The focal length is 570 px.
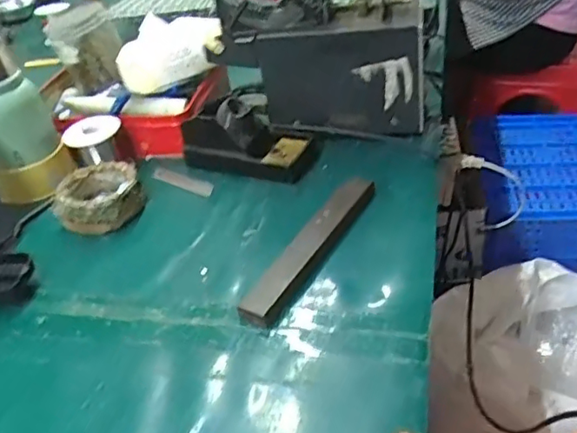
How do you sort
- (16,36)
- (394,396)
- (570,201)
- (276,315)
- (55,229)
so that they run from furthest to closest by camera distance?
(16,36) → (570,201) → (55,229) → (276,315) → (394,396)

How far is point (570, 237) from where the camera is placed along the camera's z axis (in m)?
1.029

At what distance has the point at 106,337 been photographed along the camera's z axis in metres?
0.498

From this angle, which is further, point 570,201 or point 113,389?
point 570,201

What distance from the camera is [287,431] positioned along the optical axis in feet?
1.314

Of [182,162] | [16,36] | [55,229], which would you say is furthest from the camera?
[16,36]

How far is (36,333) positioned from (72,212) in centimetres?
13.8

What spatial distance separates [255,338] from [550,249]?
0.790m

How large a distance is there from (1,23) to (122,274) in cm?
91.4

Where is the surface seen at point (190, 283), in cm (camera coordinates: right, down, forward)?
(-9.1, 6.2, 53.6)

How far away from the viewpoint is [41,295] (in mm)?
552

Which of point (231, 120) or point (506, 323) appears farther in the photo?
point (506, 323)

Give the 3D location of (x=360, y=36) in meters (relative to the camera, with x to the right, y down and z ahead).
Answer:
(0.079, -0.197, 0.620)

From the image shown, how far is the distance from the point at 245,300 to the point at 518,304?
0.581 meters

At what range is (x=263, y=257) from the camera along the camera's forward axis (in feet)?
1.805

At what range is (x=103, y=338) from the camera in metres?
0.498

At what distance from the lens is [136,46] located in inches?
29.25

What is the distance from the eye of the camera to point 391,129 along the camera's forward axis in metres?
0.683

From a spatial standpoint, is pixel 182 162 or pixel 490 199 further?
pixel 490 199

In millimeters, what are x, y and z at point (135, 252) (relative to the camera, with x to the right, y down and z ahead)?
(-154, 36, 582)

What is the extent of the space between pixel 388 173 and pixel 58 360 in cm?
37.3

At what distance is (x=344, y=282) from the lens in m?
0.506

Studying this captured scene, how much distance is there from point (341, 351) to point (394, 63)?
13.23 inches
